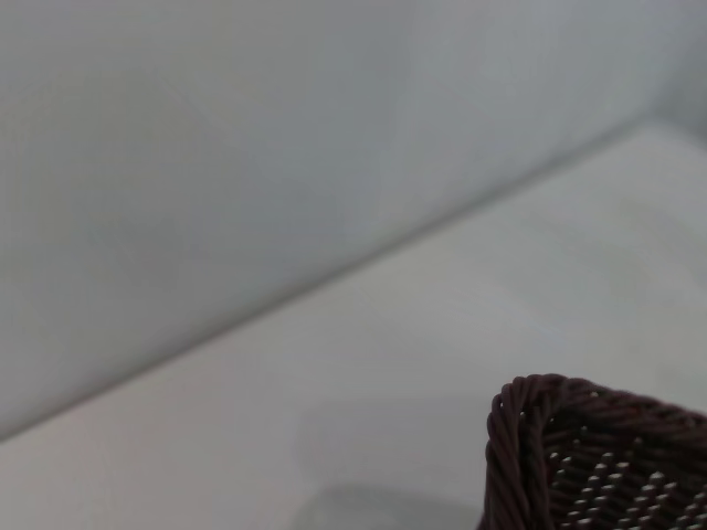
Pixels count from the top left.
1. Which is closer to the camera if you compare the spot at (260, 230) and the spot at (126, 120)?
The spot at (126, 120).
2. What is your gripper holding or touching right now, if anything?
No gripper fingers can be made out in view, so I can't see it holding or touching anything.
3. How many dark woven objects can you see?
One
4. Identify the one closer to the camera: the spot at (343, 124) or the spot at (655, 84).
The spot at (343, 124).
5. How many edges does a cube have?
Twelve
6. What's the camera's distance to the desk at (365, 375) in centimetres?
39.7 centimeters.
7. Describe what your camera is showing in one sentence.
A dark brown woven basket-like object pokes into the lower right corner, in front of a blurry, plain white surface that meets a pale grey wall or panel.
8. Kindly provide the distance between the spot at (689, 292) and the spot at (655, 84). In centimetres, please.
24.5 centimeters.
